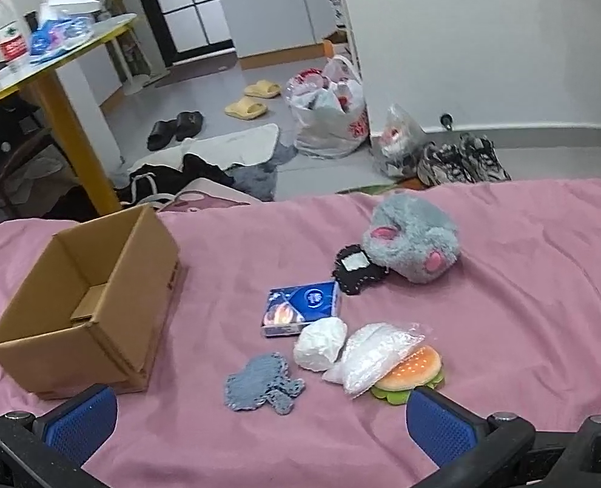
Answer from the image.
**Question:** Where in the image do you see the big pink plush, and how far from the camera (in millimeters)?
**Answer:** I don't see the big pink plush anywhere in the frame.

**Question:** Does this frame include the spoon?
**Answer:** No.

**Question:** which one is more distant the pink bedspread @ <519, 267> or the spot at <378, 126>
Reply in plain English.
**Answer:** For the pink bedspread @ <519, 267> versus the spot at <378, 126>, the deeper object is the spot at <378, 126>.

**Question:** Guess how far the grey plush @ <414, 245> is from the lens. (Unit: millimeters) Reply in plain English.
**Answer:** The camera's distance to the grey plush @ <414, 245> comes out to 406 mm.

